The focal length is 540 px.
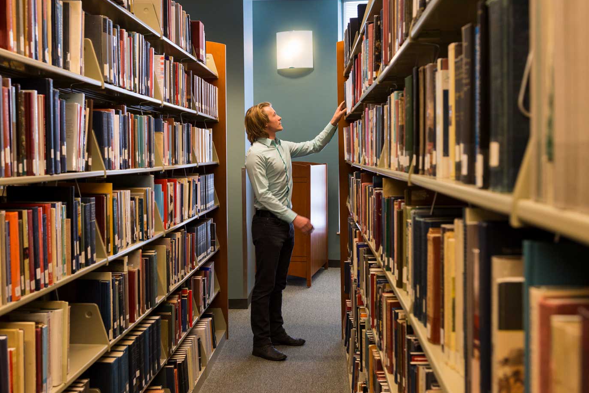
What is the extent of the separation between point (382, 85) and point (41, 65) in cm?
132

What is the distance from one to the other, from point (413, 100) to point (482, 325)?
750 millimetres

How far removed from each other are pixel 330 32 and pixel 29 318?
5493 mm

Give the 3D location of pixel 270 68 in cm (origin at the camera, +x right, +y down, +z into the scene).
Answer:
(-29, -154, 648)

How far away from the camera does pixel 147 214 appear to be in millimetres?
2506

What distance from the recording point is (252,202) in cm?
524

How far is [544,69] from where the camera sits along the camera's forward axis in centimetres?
55

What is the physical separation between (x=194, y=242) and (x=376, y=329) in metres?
1.55

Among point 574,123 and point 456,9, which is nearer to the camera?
point 574,123

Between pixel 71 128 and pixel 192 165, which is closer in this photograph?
pixel 71 128

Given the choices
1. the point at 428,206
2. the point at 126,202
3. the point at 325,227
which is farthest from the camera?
the point at 325,227

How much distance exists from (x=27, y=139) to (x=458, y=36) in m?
1.16

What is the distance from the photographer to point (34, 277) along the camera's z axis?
149cm

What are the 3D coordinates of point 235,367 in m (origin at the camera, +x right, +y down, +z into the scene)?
(-0.39, 1.12, 3.51)

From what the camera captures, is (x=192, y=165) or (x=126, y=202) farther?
(x=192, y=165)

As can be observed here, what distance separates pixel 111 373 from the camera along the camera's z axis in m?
1.99

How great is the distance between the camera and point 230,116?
194 inches

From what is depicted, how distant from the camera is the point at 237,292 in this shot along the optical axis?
4.93 m

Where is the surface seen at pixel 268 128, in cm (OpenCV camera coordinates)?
(-17, -45, 362)

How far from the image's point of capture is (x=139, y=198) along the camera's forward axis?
240 centimetres

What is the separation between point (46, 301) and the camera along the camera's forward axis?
1703mm

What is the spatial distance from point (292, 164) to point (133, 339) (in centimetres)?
352

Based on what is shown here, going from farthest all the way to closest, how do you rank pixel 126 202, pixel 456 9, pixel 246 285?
pixel 246 285 > pixel 126 202 > pixel 456 9
